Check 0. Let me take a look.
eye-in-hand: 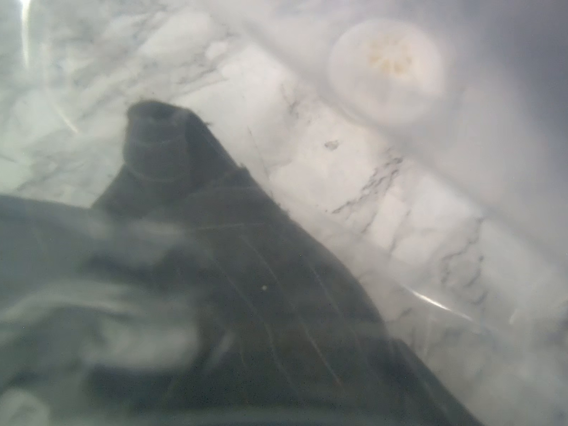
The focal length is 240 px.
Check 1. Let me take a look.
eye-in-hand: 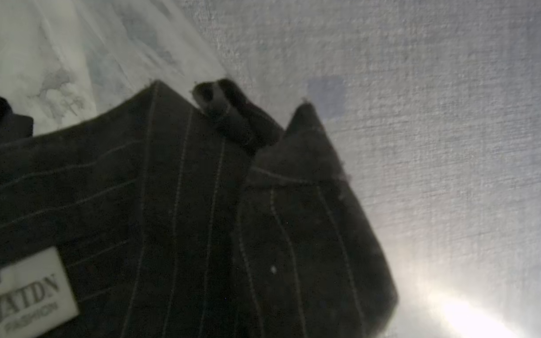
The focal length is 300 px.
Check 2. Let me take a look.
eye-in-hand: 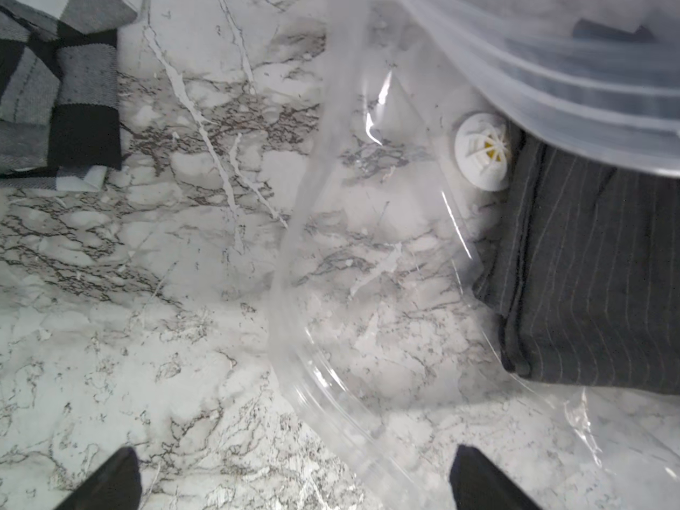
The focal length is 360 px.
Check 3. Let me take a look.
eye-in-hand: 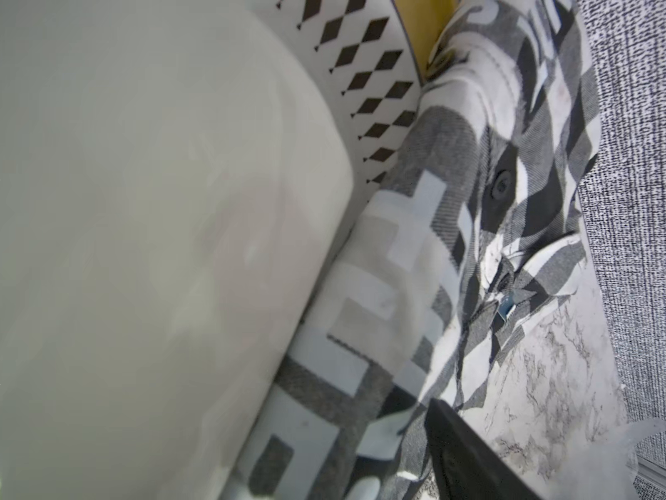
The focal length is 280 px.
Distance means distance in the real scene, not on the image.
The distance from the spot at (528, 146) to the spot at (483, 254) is 5.6 cm.
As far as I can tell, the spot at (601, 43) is 28.3 cm from the camera.
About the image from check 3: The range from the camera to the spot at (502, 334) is 23.5 cm.
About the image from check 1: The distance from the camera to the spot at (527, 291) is 64.5 cm.
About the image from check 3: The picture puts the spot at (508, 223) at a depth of 16.8 cm.
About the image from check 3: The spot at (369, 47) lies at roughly 11.4 cm from the camera.
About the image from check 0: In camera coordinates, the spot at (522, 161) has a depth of 9.3 cm.
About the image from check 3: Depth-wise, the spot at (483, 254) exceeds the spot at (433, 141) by 8.1 cm.
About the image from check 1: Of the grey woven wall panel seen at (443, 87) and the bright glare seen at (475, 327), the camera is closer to the grey woven wall panel.
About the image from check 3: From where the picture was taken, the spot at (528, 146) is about 14.8 cm away.
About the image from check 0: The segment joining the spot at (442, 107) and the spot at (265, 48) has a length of 8.3 cm.
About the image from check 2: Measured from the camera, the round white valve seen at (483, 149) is 28.1 cm away.
